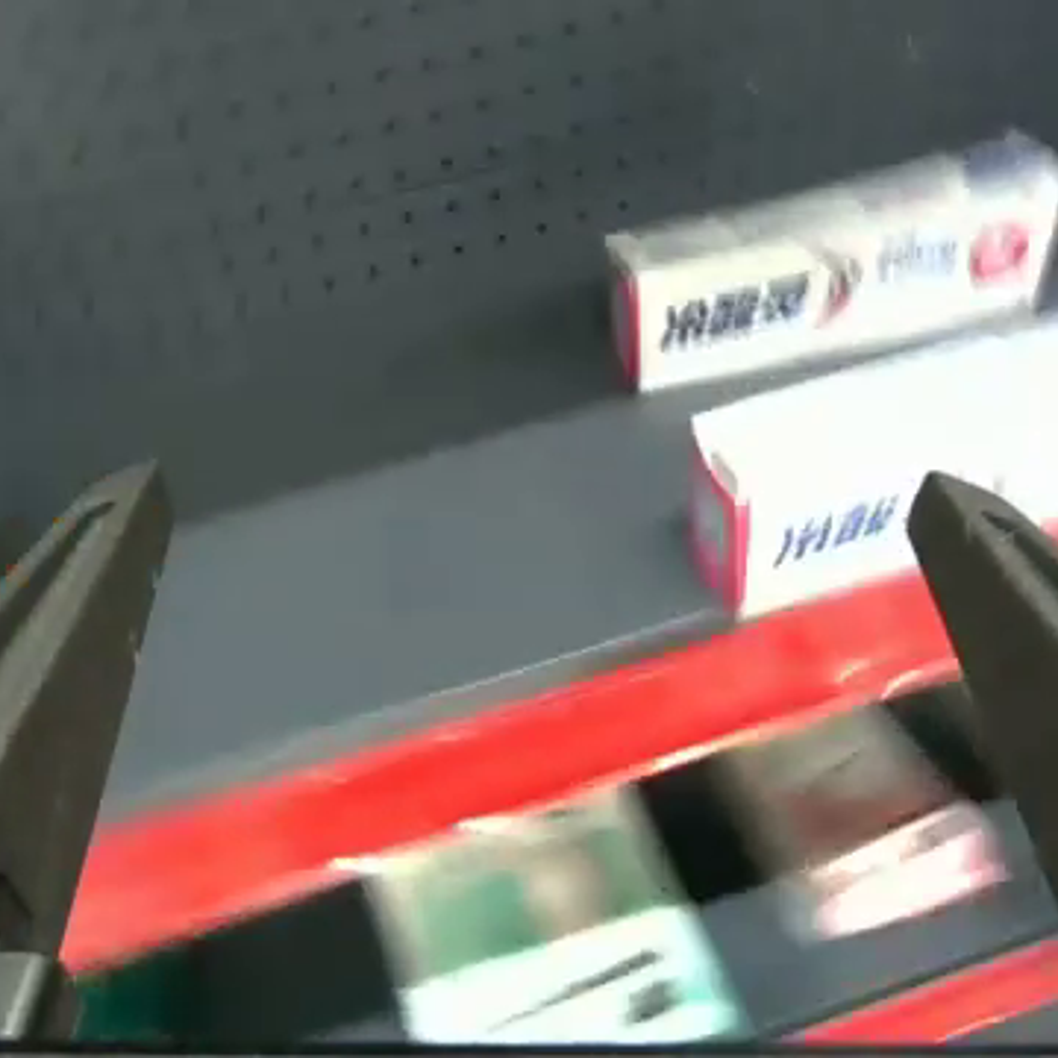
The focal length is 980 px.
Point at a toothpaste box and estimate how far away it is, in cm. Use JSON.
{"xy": [839, 268], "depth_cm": 41.0}
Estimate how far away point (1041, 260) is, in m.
0.428
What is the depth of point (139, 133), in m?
0.453
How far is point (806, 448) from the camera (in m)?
0.299
